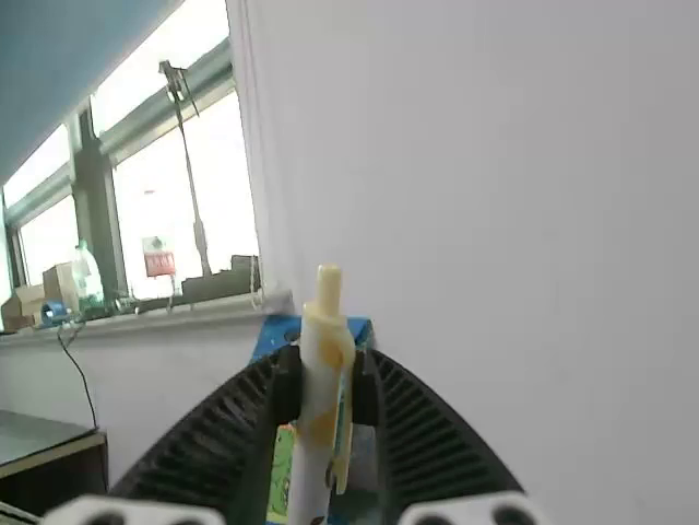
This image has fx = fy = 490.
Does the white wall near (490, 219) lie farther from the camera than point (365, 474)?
No
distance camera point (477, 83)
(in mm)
It's 493 mm away.
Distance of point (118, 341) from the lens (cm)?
The camera is 106.2 cm from point (118, 341).
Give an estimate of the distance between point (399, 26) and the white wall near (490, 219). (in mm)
247 mm
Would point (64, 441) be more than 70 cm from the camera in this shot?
Yes
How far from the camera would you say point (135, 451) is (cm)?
About 103.2 cm from the camera.
